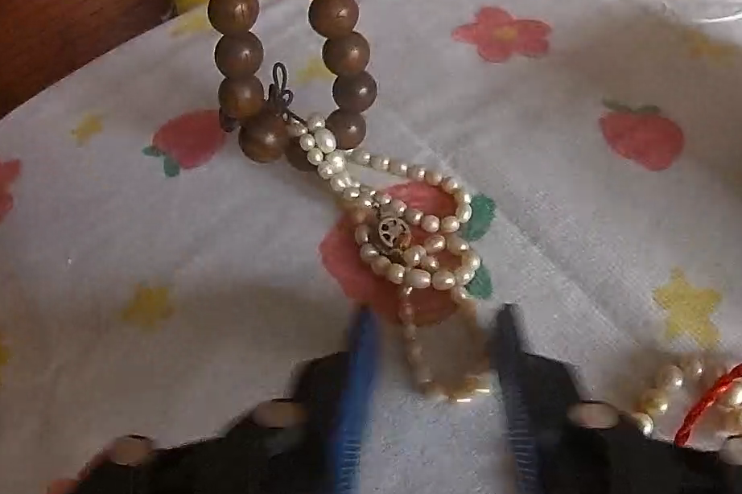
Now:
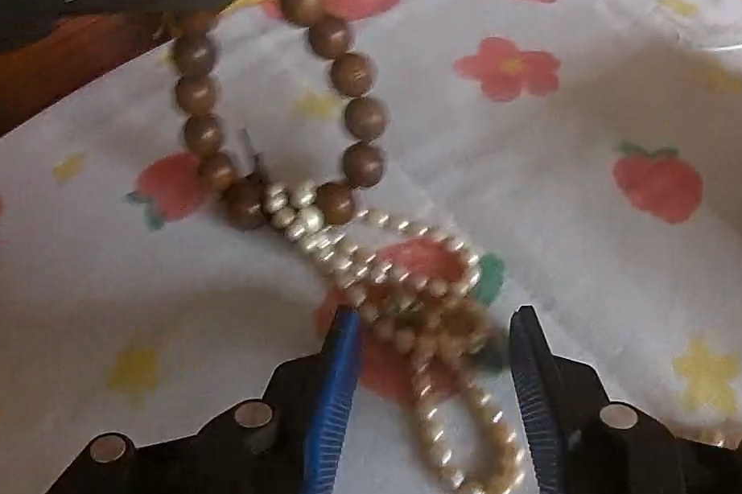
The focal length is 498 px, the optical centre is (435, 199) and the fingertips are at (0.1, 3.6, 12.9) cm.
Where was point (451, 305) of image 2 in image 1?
[443, 241]
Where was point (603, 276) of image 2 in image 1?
[588, 214]
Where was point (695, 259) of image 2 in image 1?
[677, 202]
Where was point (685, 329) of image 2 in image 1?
[666, 264]
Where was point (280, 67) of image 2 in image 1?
[288, 33]
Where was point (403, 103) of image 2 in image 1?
[403, 65]
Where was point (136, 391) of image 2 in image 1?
[150, 321]
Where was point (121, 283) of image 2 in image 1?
[137, 227]
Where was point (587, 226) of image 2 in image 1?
[574, 170]
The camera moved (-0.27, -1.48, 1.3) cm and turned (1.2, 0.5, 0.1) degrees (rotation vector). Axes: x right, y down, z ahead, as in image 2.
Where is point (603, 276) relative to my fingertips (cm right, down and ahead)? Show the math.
Match in image 1: (588, 214)
Lens distortion: small
Without the rotation = (588, 214) rotated by (-1.2, -0.5, -0.1) degrees = (583, 224)
Shift in y = 224 - 276 = -52 px
Pixels from centre = 224 - 199 = 25 px
Depth = (focal length * move down - pixels from centre * move ahead) / shift = (498 * (-1.48) - 25 * 1.3) / (-52) = (-737.04 - 32.5) / (-52) = -769.54 / (-52) = 14.8 cm
Right of the camera ≈ 5.3 cm
Down from the camera ≈ 2.4 cm
Offset = (right, down, depth) - fingertips = (5.3, 2.4, 14.8) - (0.1, 3.6, 12.9) = (5.2, -1.2, 1.9) cm
Between the fingers? no
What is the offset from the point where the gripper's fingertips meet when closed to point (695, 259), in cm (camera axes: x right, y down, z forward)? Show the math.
Match in image 1: (677, 202)
Lens distortion: too large to triangulate
Estimated depth ≈ 14.6 cm
Right of the camera ≈ 8.5 cm
Down from the camera ≈ 2.0 cm
Offset = (right, down, depth) - fingertips = (8.5, 2.0, 14.6) - (0.1, 3.6, 12.9) = (8.4, -1.6, 1.7) cm
Between the fingers? no
